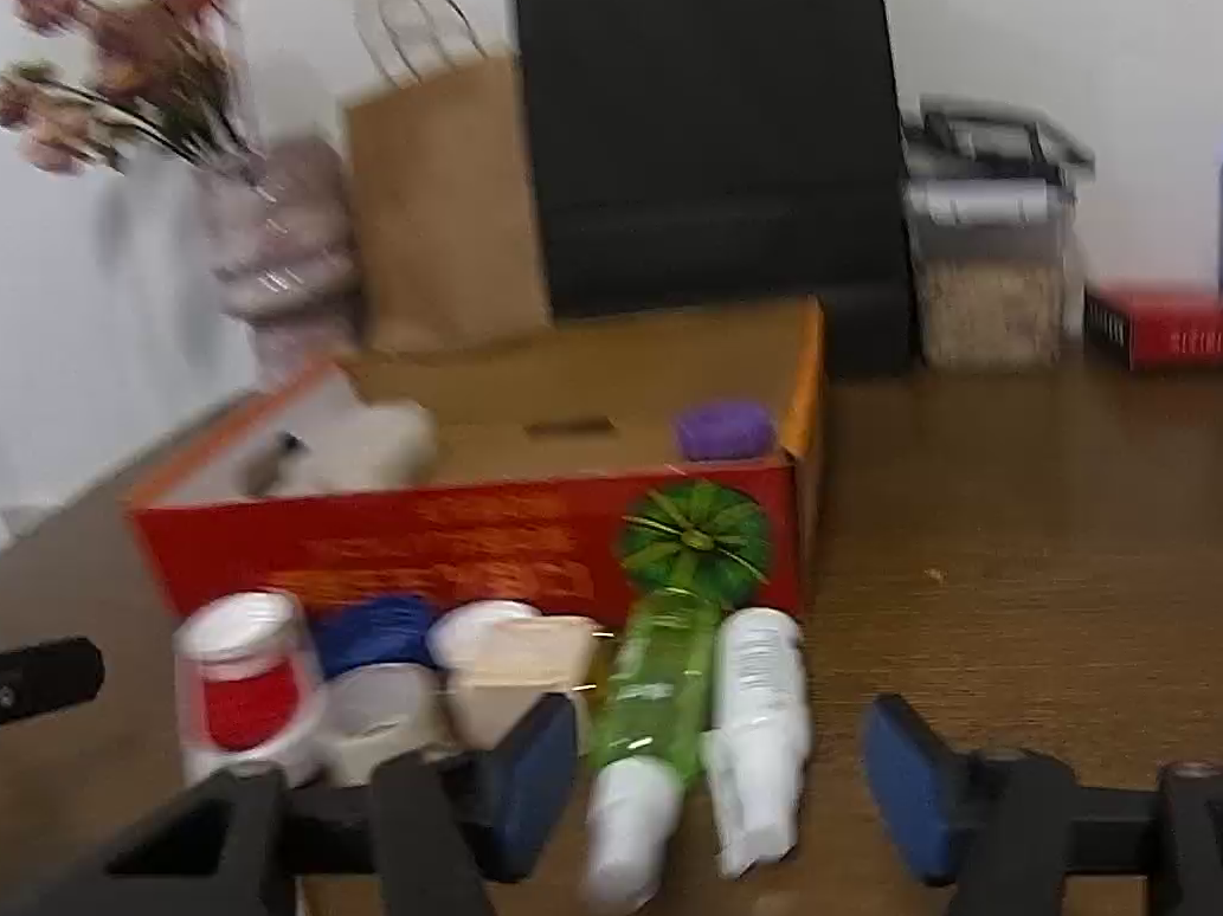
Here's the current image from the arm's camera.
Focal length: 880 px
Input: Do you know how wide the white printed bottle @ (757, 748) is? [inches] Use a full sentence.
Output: The white printed bottle @ (757, 748) is roughly 1.2 in across.
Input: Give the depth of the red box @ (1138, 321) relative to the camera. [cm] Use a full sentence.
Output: In camera coordinates, the red box @ (1138, 321) has a depth of 51.8 cm.
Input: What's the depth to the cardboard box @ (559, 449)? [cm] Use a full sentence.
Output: The range from the camera to the cardboard box @ (559, 449) is 53.3 cm.
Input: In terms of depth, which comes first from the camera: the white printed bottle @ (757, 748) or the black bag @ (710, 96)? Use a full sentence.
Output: The white printed bottle @ (757, 748) and the black bag @ (710, 96) differ in depth, and the closer of them is the white printed bottle.
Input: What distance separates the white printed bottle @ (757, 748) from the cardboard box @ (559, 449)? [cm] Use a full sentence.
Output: The segment joining the white printed bottle @ (757, 748) and the cardboard box @ (559, 449) has a length of 32.8 cm.
